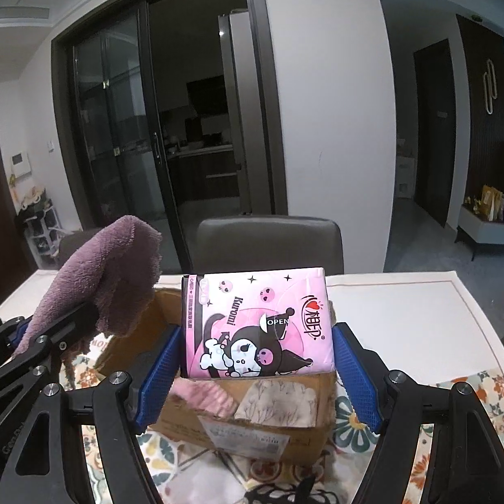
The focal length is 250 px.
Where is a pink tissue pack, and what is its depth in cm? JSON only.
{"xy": [258, 323], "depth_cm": 11.3}
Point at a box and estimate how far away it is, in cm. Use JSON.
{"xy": [288, 445], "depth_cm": 16.9}
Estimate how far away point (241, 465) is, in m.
0.229
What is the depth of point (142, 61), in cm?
103.0
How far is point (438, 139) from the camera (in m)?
2.022
